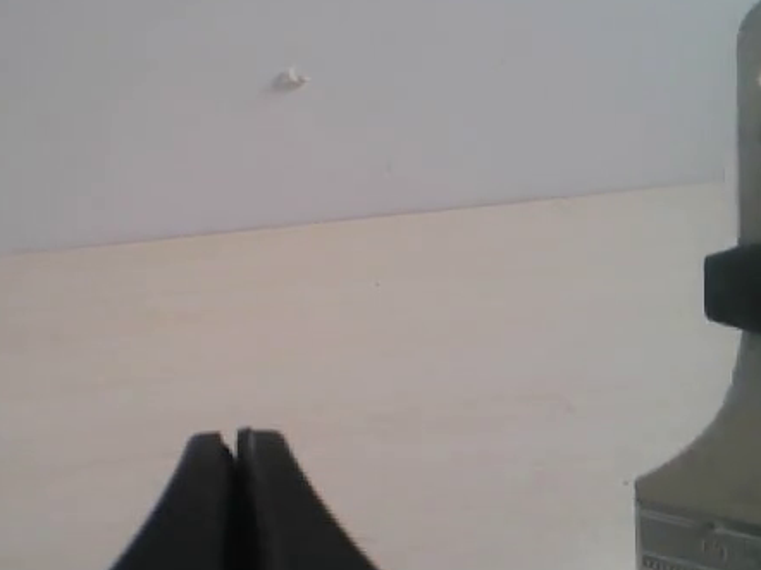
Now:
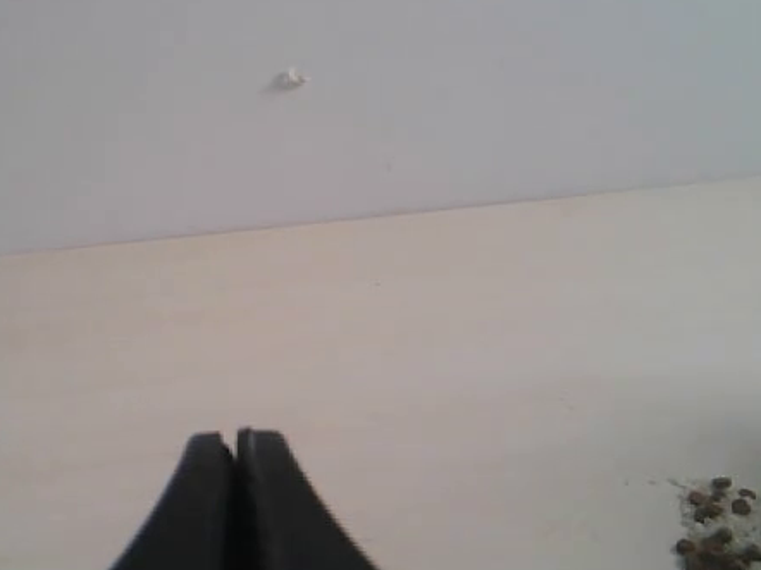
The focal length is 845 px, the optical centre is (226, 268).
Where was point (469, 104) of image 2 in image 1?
[468, 105]
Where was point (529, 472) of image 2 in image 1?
[527, 474]
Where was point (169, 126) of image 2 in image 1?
[169, 126]
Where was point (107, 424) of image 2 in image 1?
[107, 424]
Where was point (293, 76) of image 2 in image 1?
[293, 76]
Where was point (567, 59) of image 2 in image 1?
[566, 61]
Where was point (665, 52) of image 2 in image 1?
[664, 55]
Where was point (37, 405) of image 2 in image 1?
[36, 404]
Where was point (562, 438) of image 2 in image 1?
[560, 440]
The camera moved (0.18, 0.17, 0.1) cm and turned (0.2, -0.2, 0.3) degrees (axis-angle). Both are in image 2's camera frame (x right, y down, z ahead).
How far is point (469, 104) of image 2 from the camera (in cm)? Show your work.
Same point in image 1: (468, 105)
Lens distortion: small
Corrected for the turn = (468, 105) rotated by (-0.2, 0.2, -0.3) degrees = (470, 107)
Parallax in y = 107 - 104 = 3 px, too small to triangulate
Depth by eye ~ 69.3 cm
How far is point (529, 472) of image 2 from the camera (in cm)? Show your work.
Same point in image 1: (527, 474)
Lens distortion: small
Corrected for the turn = (527, 474) rotated by (-0.2, 0.2, -0.3) degrees = (532, 476)
Parallax in y = 476 - 472 = 4 px, too small to triangulate
Depth by eye ~ 43.3 cm
